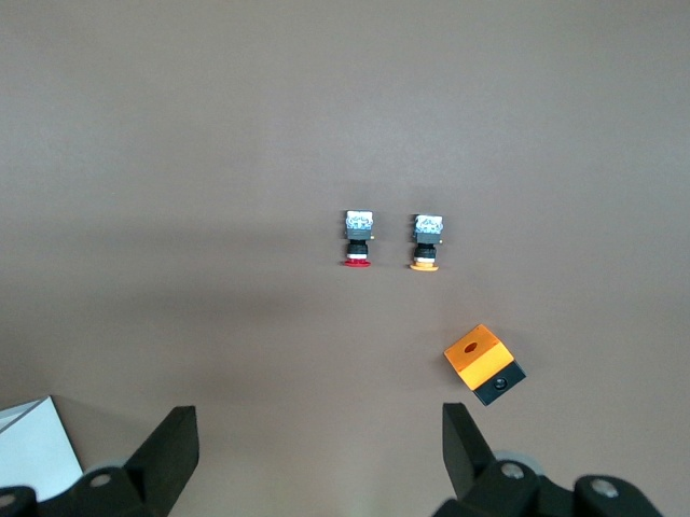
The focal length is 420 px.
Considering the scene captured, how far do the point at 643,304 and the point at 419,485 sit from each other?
44.7 cm

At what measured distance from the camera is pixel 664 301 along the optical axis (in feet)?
2.05

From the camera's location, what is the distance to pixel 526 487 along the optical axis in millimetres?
98

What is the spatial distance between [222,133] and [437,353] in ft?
1.44

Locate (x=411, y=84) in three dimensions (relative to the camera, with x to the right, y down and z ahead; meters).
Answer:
(0.085, -0.235, 0.555)

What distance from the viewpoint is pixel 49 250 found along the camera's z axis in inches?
22.69

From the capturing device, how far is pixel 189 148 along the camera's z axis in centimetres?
56.0

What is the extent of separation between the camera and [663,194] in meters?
0.59

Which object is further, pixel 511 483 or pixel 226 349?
pixel 226 349

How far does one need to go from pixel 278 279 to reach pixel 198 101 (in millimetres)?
262

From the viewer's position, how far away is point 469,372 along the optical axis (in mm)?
555

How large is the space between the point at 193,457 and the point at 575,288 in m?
0.61

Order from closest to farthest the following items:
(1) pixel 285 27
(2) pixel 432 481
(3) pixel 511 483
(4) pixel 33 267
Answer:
(3) pixel 511 483, (1) pixel 285 27, (4) pixel 33 267, (2) pixel 432 481

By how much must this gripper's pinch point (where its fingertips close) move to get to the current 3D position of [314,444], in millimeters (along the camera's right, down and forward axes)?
(-41, 228, 486)

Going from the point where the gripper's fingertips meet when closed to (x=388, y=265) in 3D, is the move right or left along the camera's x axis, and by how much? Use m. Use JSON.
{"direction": "right", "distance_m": 0.070}

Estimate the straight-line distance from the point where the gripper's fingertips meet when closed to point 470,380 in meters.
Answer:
0.44

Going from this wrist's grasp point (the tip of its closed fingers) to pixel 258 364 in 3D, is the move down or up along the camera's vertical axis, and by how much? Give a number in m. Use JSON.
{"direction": "down", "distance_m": 0.096}

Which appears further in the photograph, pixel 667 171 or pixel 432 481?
pixel 432 481

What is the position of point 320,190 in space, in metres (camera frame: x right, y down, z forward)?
(-0.037, -0.097, 0.577)

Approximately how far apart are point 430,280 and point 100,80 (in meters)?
0.52

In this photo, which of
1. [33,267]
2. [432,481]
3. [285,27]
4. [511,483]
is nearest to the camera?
[511,483]

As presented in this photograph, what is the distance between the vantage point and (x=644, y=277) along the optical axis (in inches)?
24.29

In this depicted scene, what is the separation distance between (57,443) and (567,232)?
801 mm

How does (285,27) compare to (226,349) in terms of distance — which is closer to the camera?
(285,27)

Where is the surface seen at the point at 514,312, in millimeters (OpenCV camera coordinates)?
(250, 79, 621)

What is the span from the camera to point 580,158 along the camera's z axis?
582 mm

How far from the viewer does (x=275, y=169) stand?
570mm
